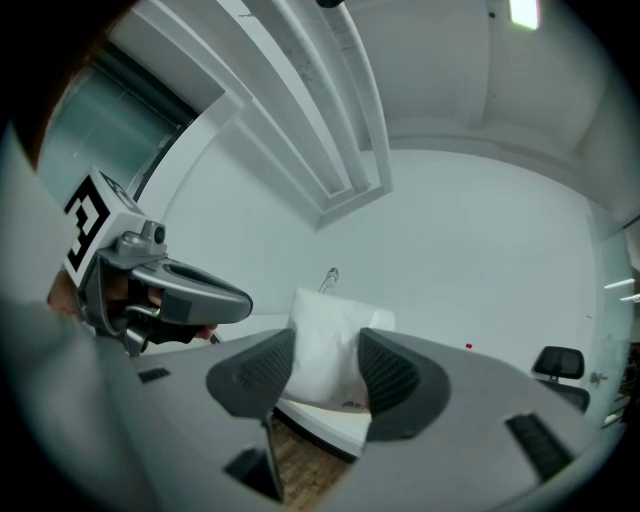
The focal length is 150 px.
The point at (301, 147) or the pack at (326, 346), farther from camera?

The point at (301, 147), by depth.

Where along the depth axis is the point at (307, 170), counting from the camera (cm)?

Maybe 102.5 cm.

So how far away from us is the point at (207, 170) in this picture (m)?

I'd say 0.521 m.

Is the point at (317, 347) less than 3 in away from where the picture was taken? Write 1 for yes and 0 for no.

0

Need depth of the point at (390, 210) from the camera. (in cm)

The point at (390, 210) sits about 98.1 cm away.

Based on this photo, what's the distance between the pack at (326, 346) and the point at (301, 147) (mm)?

I get 1168 mm.

